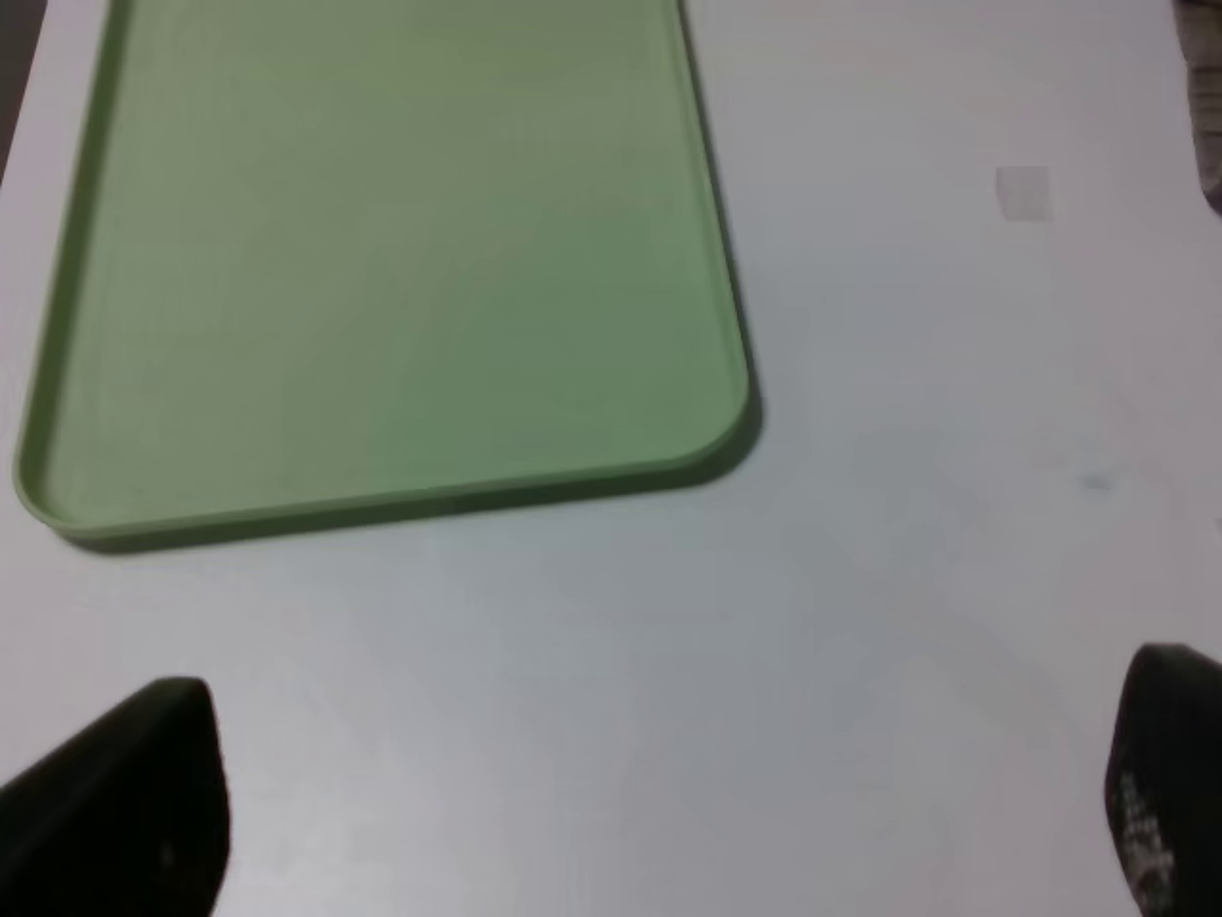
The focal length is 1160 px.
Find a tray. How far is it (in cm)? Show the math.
Position in the image: (392, 253)
Edges: (58, 273), (728, 273)
Span in the image = 728 - 58 = 670 px
Physical span ≈ 25.2 cm
Depth = focal length × physical span / span in the image = 1160 × 25.2 / 670 = 43.6 cm
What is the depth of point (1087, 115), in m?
0.470
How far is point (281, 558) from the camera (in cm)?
38.4
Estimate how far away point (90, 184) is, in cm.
47.1
